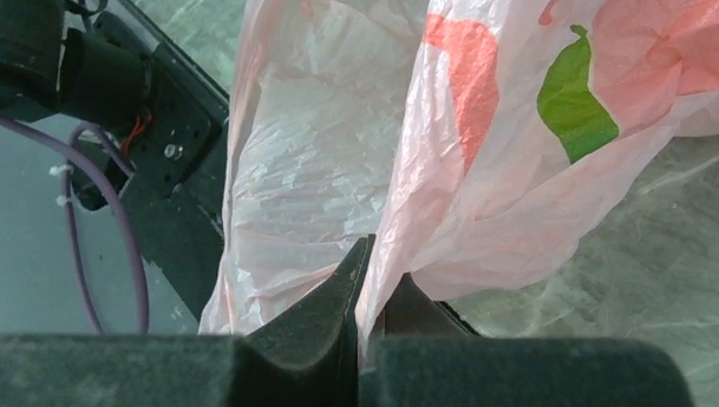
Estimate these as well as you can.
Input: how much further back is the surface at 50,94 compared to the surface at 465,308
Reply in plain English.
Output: The depth of the surface at 50,94 exceeds that of the surface at 465,308 by 0.073 m.
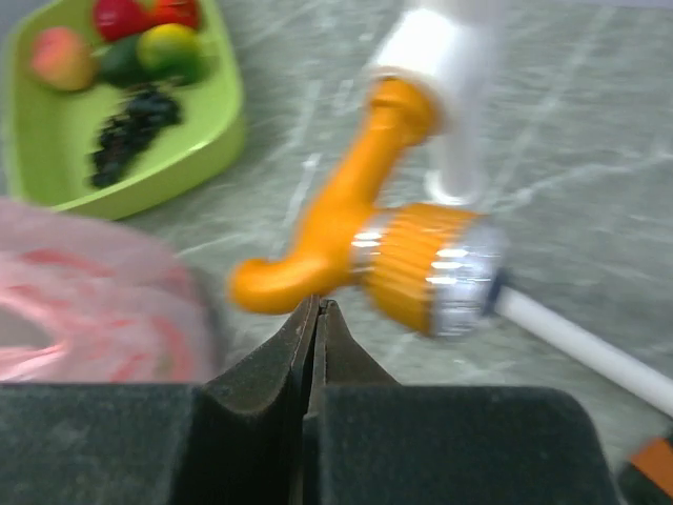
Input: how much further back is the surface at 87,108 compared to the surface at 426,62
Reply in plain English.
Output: The depth of the surface at 87,108 exceeds that of the surface at 426,62 by 0.474 m.
